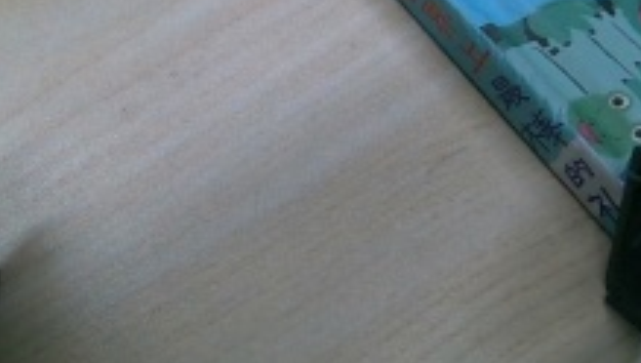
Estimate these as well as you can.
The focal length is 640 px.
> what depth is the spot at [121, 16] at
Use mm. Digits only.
115
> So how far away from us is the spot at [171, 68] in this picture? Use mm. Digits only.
111
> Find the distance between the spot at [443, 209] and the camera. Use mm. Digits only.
107
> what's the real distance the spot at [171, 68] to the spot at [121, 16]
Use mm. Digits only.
15
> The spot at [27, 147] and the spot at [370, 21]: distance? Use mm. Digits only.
66
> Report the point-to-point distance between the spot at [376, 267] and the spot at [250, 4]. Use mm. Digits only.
54
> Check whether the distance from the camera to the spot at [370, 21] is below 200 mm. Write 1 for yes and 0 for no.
1
